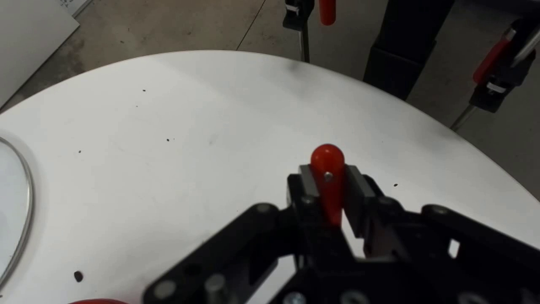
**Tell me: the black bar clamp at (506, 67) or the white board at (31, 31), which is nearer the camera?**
The black bar clamp.

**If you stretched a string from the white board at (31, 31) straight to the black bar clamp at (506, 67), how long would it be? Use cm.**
168.9 cm.

